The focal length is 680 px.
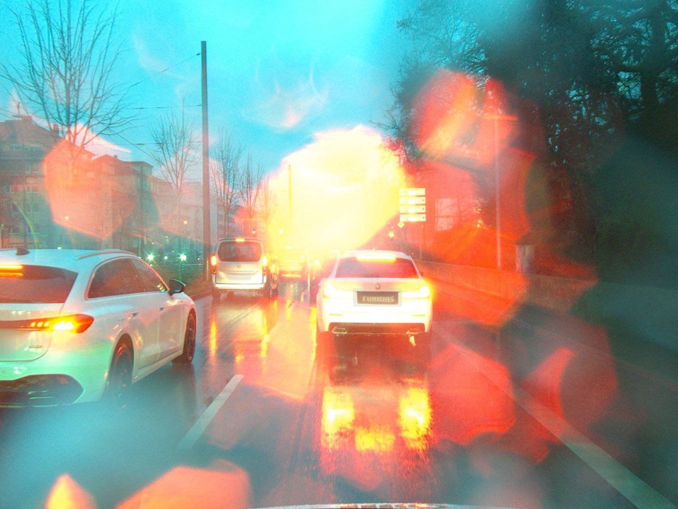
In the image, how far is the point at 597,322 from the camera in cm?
1262

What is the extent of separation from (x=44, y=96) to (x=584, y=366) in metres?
12.6

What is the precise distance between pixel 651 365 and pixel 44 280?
284 inches

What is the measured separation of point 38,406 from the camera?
5.12 meters

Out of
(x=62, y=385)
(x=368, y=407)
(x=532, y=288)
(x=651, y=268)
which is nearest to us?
(x=62, y=385)

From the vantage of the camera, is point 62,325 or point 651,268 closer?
point 62,325

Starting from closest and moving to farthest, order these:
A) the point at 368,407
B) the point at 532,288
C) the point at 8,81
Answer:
the point at 368,407
the point at 8,81
the point at 532,288

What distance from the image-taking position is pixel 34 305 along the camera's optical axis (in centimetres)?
520

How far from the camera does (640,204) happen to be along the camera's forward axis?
14181 mm

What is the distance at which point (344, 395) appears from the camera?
32.7ft

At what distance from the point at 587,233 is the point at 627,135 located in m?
2.72

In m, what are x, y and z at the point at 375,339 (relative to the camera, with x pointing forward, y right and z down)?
(10.01, 0.54, 1.19)

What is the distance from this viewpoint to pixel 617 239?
544 inches

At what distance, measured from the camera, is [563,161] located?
17666 mm

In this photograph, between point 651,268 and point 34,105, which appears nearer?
point 651,268

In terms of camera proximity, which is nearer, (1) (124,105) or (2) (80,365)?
(2) (80,365)

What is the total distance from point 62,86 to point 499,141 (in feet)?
49.8

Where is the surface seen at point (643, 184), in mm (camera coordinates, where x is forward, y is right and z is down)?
(14838, 6700, -1456)

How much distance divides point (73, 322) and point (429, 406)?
5.83 metres

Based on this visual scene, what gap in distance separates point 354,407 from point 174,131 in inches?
691

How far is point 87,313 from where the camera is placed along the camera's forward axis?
565cm

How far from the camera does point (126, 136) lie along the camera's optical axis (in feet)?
50.6

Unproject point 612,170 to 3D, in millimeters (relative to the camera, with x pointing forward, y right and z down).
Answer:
(17455, 7056, -2068)
